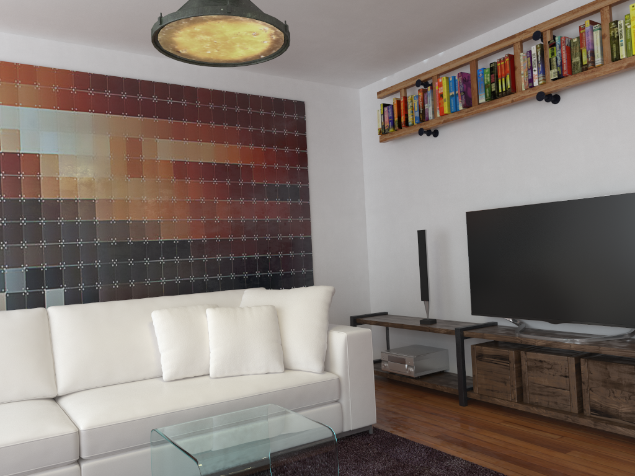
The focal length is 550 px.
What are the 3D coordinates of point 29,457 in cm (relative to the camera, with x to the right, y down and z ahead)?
(-111, 84, 212)

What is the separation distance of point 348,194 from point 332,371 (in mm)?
2158

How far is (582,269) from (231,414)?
206 centimetres

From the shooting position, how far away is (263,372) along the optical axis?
2911 mm

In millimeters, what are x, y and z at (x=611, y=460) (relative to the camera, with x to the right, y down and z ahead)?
(1377, 1043, 2574)

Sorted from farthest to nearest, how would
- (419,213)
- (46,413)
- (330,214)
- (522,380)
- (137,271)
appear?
(330,214) > (419,213) > (137,271) > (522,380) > (46,413)

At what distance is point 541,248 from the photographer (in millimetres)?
3271

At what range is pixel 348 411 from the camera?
2.96 metres

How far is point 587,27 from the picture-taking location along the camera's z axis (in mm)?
3018

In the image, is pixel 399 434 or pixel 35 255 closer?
pixel 399 434

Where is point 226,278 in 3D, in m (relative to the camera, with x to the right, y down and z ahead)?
(-0.69, 0.31, 4.15)

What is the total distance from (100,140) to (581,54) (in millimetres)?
3022

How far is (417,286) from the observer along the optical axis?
4.42 m

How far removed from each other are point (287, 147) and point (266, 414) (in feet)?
8.61

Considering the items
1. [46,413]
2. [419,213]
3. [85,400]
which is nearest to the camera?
[46,413]

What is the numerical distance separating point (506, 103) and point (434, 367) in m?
1.93

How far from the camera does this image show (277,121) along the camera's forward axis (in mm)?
4468

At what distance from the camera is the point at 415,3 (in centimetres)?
330

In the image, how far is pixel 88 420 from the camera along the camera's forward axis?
228 cm

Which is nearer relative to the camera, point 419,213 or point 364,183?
point 419,213

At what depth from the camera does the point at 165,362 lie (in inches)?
112

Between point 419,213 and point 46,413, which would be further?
point 419,213

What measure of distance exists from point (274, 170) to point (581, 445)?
2.85 meters
